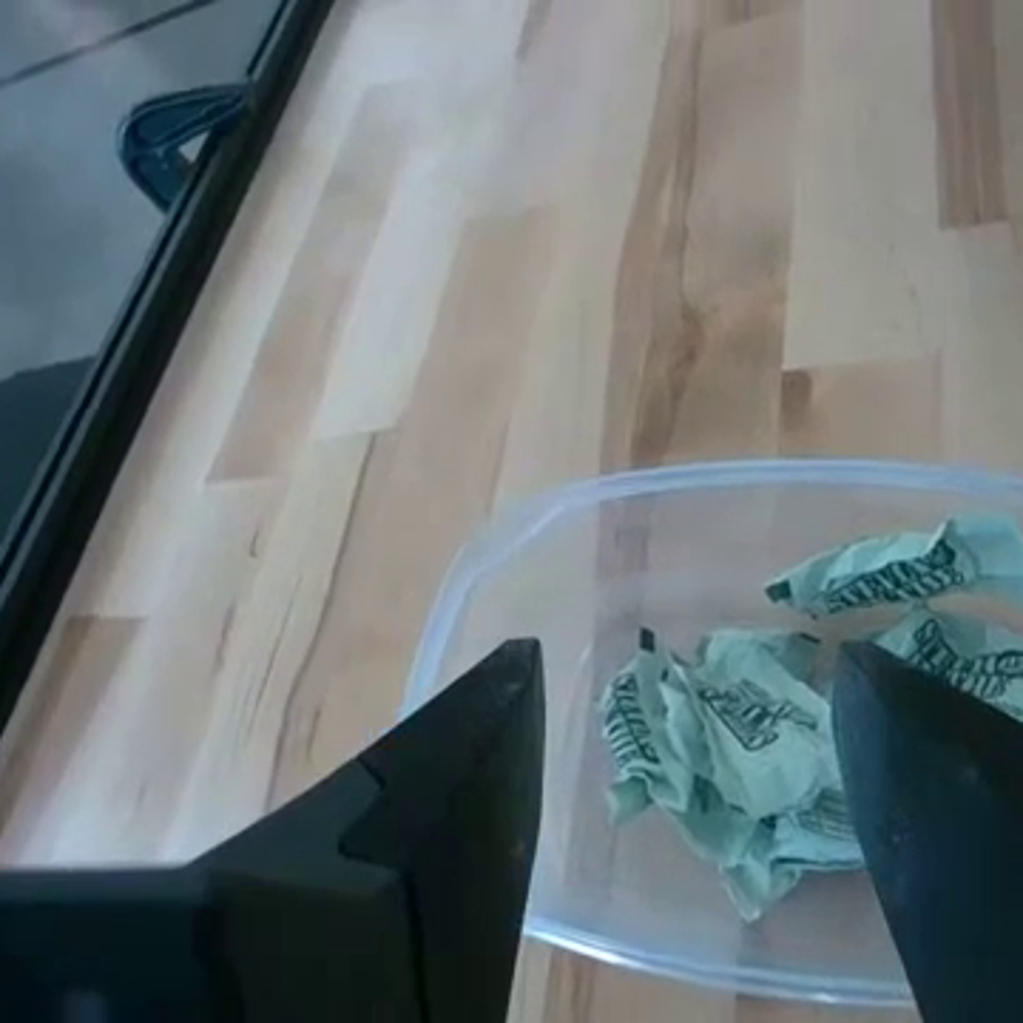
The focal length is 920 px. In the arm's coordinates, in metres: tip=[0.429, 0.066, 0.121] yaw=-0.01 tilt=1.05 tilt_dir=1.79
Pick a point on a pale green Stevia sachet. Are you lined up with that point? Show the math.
Pale green Stevia sachet: at (976, 555)
Going straight down, the gripper lands at: (852, 903)
Error right in the picture ≈ 0.039 m
Error up in the picture ≈ 0.052 m
Picture right, in the arm's axes = (cos(yaw), sin(yaw)) = (cos(-0.01), sin(-0.01)) = (1.000, -0.010)
Picture up, in the arm's axes = (-sin(yaw), cos(yaw)) = (0.010, 1.000)
Move = error right × picture right + error up × picture up = 0.039 × (1.000, -0.010) + 0.052 × (0.010, 1.000) = (0.040, 0.052) m
New position = tip + move = (0.429, 0.066) + (0.040, 0.052) = (0.469, 0.118) m
Length of the move = √(0.040² + 0.052²) = 0.066 m
Lined up (within 0.02 m)? 0.066 ≥ 0.02, so no
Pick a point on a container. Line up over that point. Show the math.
Container: at (652, 549)
Going straight down, the gripper lands at: (852, 903)
Error right in the picture ≈ -0.038 m
Error up in the picture ≈ 0.093 m
Picture right, in the arm's axes = (cos(yaw), sin(yaw)) = (cos(-0.01), sin(-0.01)) = (1.000, -0.010)
Picture up, in the arm's axes = (-sin(yaw), cos(yaw)) = (0.010, 1.000)
Move = error right × picture right + error up × picture up = -0.038 × (1.000, -0.010) + 0.093 × (0.010, 1.000) = (-0.037, 0.093) m
New position = tip + move = (0.429, 0.066) + (-0.037, 0.093) = (0.392, 0.159) m
Length of the move = √((-0.037)² + 0.093²) = 0.100 m
Lined up already (within 0.02 m)? 0.100 ≥ 0.02, so no
